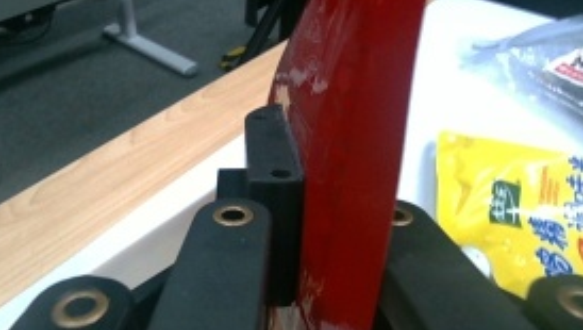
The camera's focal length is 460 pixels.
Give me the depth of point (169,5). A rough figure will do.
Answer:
2.1m
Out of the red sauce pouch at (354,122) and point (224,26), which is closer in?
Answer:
the red sauce pouch at (354,122)
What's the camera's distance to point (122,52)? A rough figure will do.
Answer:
1.8m
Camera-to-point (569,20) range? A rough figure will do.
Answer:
0.5m
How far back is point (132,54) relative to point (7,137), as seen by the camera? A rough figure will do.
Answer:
0.4m
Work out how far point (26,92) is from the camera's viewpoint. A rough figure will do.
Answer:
1.5m
